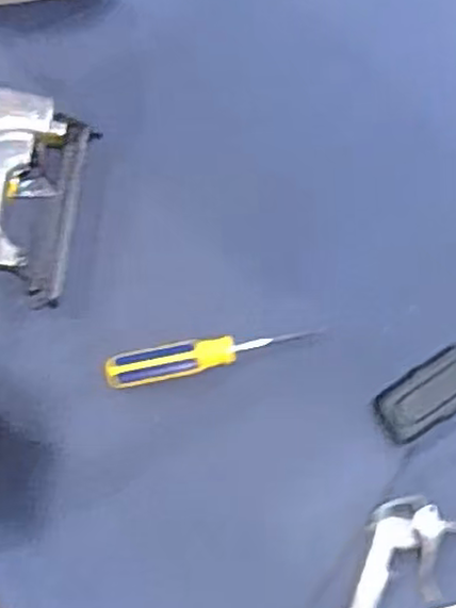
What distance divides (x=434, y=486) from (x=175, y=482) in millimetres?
232

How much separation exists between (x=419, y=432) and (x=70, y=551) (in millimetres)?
332

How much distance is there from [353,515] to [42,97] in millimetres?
484

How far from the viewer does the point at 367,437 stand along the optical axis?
666 millimetres

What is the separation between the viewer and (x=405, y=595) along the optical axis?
2.049 ft

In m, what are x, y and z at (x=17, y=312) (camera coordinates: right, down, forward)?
(-0.198, 0.008, 0.691)

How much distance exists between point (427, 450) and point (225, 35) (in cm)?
45.2

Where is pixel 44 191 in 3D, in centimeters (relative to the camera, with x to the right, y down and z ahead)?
(-17.9, -10.9, 72.3)

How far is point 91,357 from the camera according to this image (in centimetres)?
69.0

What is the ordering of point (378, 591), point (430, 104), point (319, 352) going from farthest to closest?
point (430, 104)
point (319, 352)
point (378, 591)

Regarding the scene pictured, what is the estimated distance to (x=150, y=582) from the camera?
645 mm

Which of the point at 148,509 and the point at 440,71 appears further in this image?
the point at 440,71

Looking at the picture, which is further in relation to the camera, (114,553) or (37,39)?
(37,39)

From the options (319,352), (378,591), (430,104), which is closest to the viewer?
(378,591)

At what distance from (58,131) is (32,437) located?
0.290m

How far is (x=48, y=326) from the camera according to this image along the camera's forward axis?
0.697 metres

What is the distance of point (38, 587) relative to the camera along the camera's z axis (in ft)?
2.102

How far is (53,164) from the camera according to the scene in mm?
724

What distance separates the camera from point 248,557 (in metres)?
0.646

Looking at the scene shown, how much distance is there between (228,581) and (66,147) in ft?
1.434

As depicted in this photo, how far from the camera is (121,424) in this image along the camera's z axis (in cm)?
67.0

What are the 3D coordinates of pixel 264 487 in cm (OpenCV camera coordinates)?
(3.3, 16.7, 66.1)

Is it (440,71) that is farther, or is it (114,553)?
(440,71)
